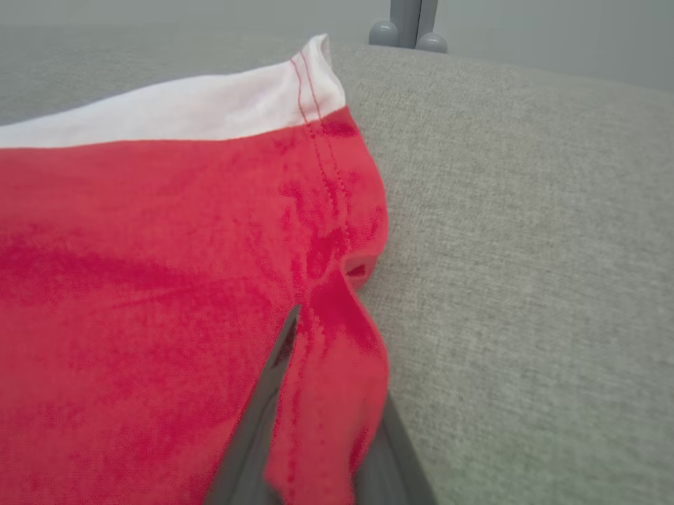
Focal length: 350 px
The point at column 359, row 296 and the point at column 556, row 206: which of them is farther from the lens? the point at column 556, row 206
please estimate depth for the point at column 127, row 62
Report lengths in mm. 196 millimeters
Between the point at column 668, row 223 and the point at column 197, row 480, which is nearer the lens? the point at column 197, row 480
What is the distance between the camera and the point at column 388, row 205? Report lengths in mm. 119 millimeters
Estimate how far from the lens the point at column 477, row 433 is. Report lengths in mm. 77 millimeters
